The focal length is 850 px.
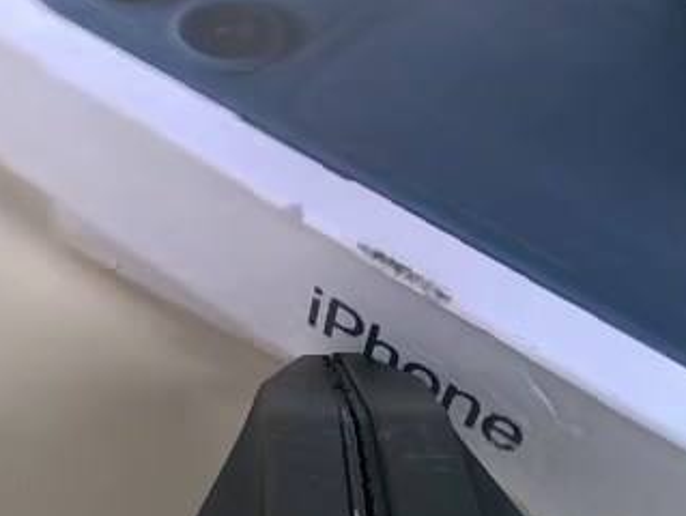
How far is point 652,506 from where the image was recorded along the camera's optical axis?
0.088m

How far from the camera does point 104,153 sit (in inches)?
4.12

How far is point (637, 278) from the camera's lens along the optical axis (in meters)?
0.096

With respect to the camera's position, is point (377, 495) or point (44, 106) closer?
point (377, 495)

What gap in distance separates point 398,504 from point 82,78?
0.064m

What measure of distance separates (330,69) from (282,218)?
0.027 m

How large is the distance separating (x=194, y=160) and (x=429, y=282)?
0.098 feet

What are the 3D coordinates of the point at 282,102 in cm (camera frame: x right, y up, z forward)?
(-0.7, 1.9, 10.4)

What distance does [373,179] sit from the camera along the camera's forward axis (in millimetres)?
98

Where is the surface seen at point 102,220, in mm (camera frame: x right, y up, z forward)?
(-33, 5, 113)

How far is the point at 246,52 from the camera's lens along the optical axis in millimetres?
110

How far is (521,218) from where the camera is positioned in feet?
0.323

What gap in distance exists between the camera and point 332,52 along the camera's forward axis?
114mm

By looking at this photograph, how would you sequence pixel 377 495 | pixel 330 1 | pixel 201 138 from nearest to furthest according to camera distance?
pixel 377 495, pixel 201 138, pixel 330 1

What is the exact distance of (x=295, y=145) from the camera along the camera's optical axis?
99 millimetres

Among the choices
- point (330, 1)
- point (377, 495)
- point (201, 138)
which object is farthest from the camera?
point (330, 1)

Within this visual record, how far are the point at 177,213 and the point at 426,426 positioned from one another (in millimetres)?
45

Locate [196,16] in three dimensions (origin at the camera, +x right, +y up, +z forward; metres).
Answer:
(-0.020, 0.033, 0.115)

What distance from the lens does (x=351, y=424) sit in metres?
0.074

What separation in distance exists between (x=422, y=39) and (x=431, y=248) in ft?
0.135

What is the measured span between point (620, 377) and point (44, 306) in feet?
0.329
